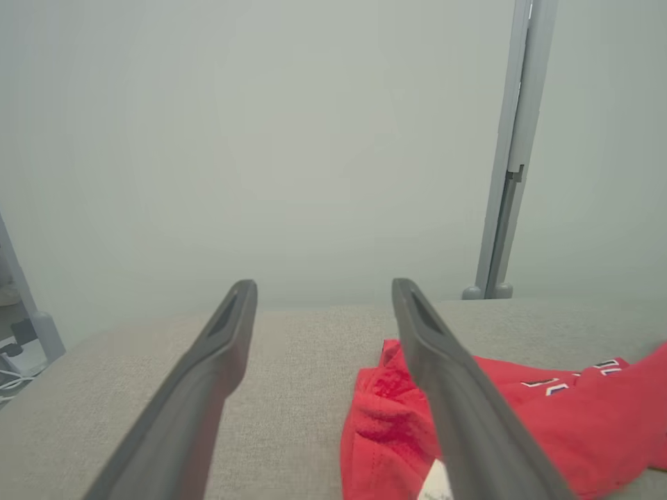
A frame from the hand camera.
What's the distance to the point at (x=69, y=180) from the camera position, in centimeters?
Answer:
63.4 centimeters
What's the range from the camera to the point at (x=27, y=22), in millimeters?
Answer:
539 millimeters
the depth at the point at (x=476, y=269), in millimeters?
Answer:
764 millimeters
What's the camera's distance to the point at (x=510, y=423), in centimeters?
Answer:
5.9 centimeters
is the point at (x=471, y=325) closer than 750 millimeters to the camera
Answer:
Yes
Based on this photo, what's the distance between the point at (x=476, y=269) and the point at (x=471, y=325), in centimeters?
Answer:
39.7 centimeters
